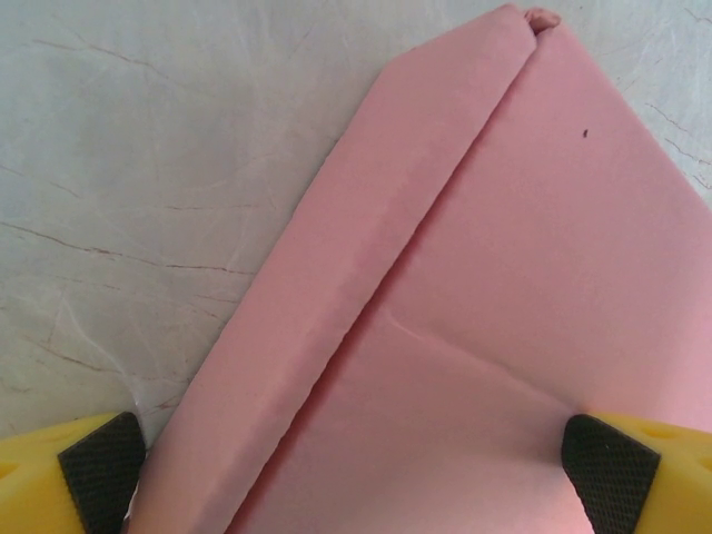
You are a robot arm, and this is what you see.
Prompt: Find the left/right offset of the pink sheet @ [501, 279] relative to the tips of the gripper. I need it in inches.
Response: 1.0 right

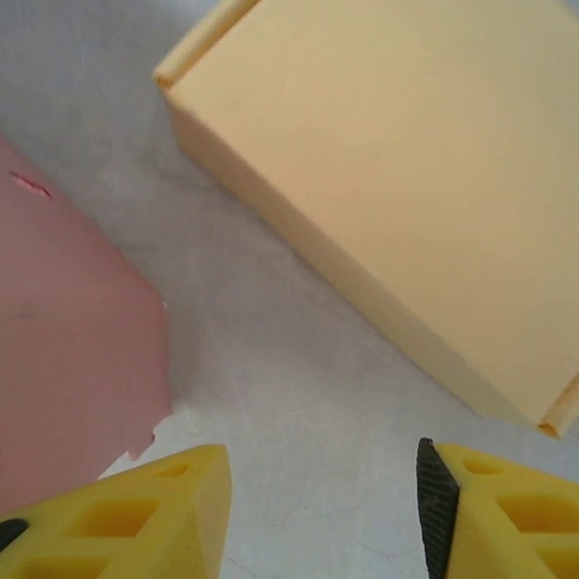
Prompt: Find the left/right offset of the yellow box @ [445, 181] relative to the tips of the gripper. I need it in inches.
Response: 1.3 right

